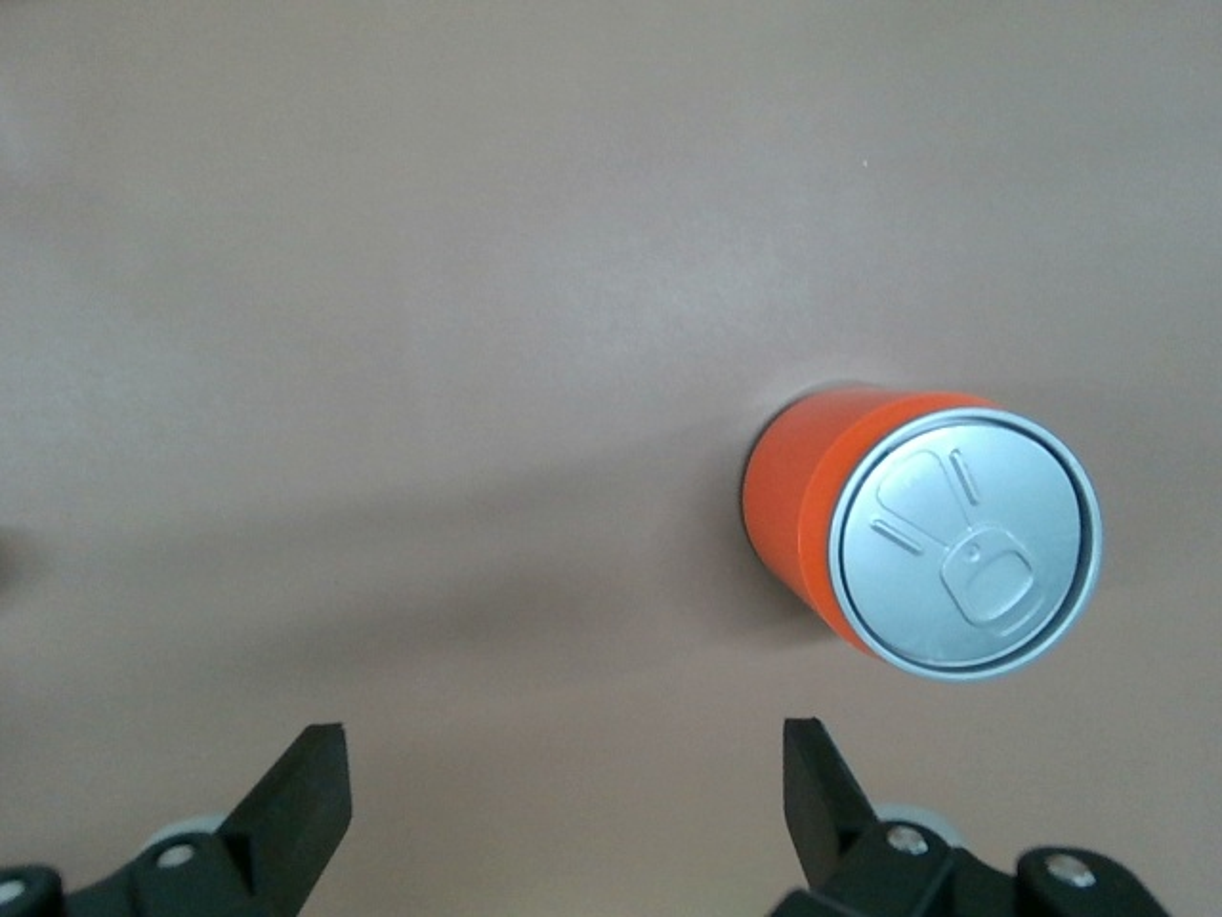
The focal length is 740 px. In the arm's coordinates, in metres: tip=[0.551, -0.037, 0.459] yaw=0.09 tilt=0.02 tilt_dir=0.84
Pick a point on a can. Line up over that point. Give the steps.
Can: at (930, 520)
Spot straight below the gripper: (591, 474)
Error right in the picture: about 0.202 m
Error up in the picture: about -0.005 m
Picture right, in the arm's axes = (cos(yaw), sin(yaw)) = (cos(0.09), sin(0.09)) = (0.996, 0.090)
Picture up, in the arm's axes = (-sin(yaw), cos(yaw)) = (-0.090, 0.996)
Move = error right * picture right + error up * picture up = 0.202 * (0.996, 0.090) + (-0.005) * (-0.090, 0.996) = (0.202, 0.013) m
Goal = tip + move = (0.551, -0.037) + (0.202, 0.013) = (0.753, -0.024) m
Length of the move = sqrt(0.202^2 + 0.013^2) = 0.202 m
Lined up to begin with (within 0.02 m)? 0.202 >= 0.02, so no
